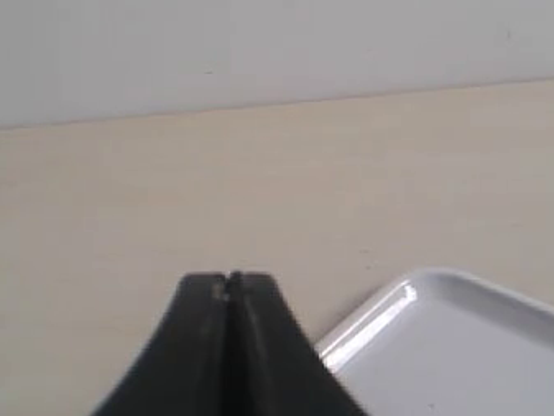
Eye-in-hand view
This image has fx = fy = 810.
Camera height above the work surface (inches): 12
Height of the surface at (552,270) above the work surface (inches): 0
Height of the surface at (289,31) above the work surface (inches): 3
